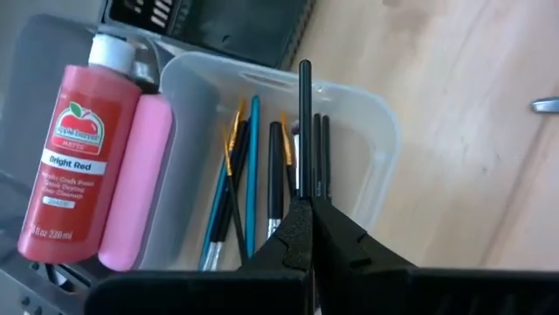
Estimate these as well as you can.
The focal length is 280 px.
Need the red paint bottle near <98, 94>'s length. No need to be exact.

161 mm

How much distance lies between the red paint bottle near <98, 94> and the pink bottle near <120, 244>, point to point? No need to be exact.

107 mm

